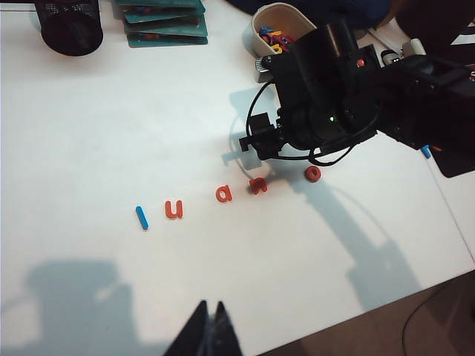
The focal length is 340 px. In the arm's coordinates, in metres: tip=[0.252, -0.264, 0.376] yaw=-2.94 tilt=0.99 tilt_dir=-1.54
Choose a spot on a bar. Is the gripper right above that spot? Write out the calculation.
Bar: pixel (142, 216)
Where the gripper would land: (157, 338)
Gap right in the image ≈ -0.038 m
Gap up in the image ≈ 0.139 m
Image right, in the arm's axes = (cos(yaw), sin(yaw)) = (cos(-2.94), sin(-2.94)) = (-0.980, -0.200)
Image up, in the arm's axes = (-sin(yaw), cos(yaw)) = (0.200, -0.980)
Move = gap right × image right + gap up × image up = -0.038 × (-0.980, -0.200) + 0.139 × (0.200, -0.980) = (0.065, -0.129) m
Goal = tip + move = (0.252, -0.264) + (0.065, -0.129) = (0.317, -0.393) m
Length of the move = √(0.065² + (-0.129)²) = 0.144 m
Lined up (within 0.02 m)? 0.144 ≥ 0.02, so no
